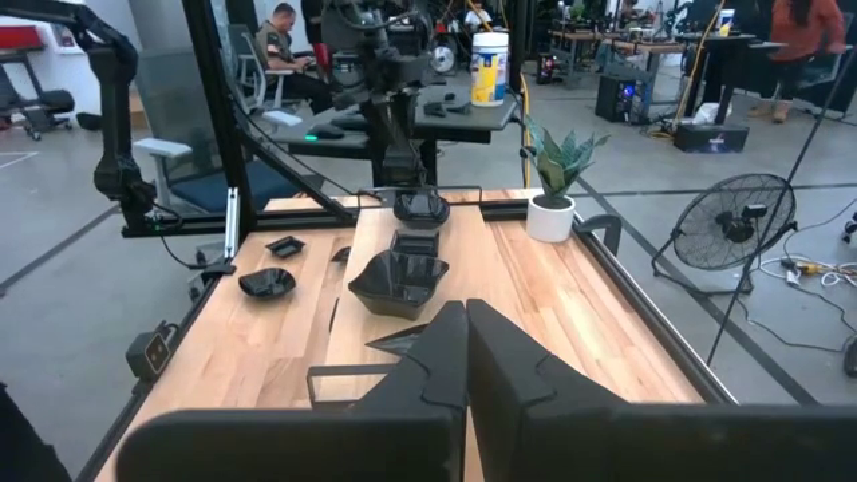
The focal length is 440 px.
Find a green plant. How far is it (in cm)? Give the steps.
Location: (560, 162)
Edges: (550, 198), (564, 139)
Size in the image = √((564 - 550)² + (198 - 139)²) = 61 px
True size ≈ 12.0 cm
Depth = focal length · true size / size in the image = 440 · 12.0 / 61 = 86.6 cm
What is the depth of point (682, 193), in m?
3.204
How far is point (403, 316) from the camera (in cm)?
46.6
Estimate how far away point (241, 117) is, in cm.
87.7
